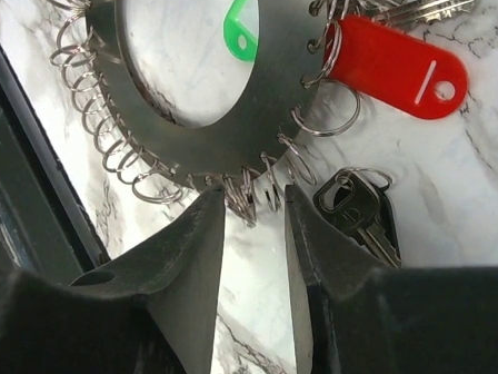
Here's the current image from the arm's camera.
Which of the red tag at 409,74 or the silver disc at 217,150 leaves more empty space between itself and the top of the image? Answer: The silver disc
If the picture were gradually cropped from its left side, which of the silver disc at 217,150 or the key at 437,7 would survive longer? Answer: The key
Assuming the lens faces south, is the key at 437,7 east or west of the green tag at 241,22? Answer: West
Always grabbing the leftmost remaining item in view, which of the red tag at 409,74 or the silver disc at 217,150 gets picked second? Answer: The red tag
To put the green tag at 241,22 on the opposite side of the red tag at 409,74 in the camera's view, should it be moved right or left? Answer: Right
